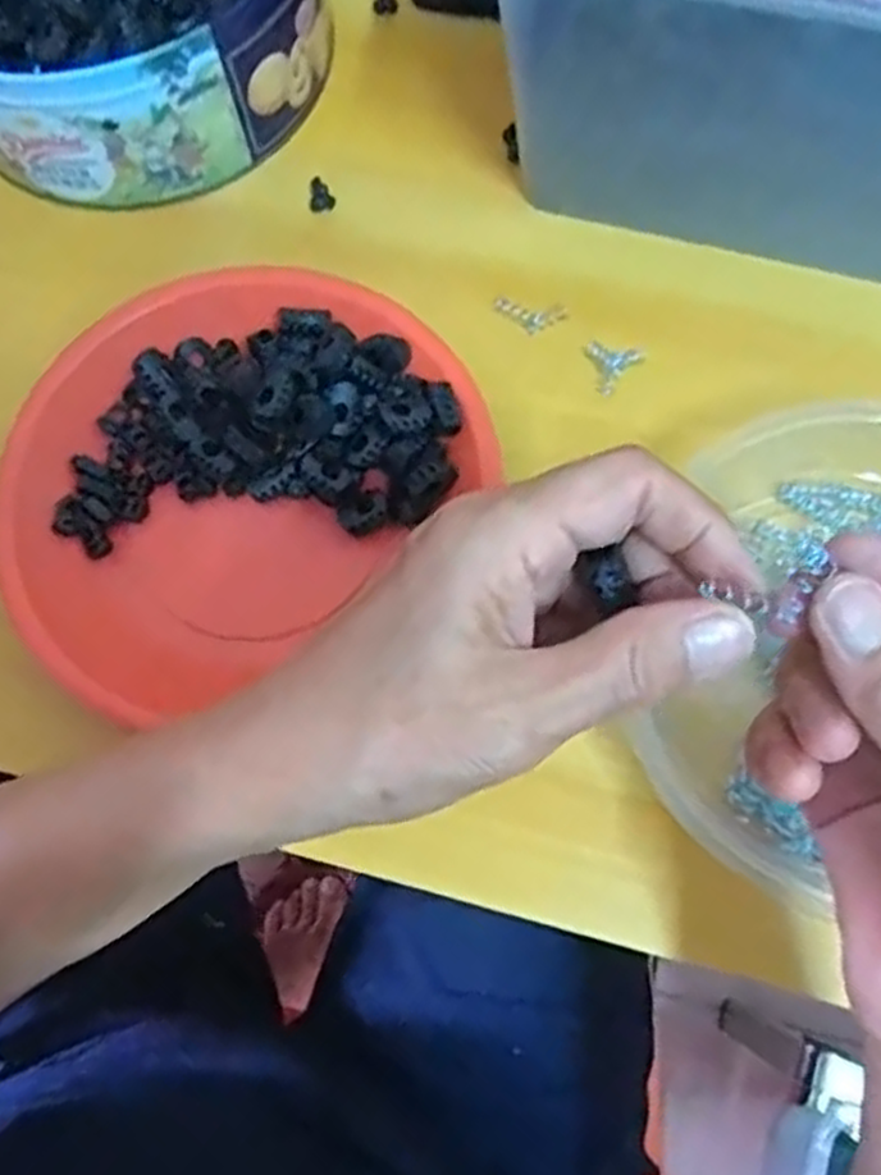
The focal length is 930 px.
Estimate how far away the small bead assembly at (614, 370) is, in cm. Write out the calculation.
Edges: (598, 391), (639, 350)
Physical size ≈ 2.5 cm
Apparent size = sqrt((639 - 598)^2 + (391 - 350)^2) = 58 px
Depth = focal length * physical size / apparent size = 930 * 2.5 / 58 = 40.1 cm
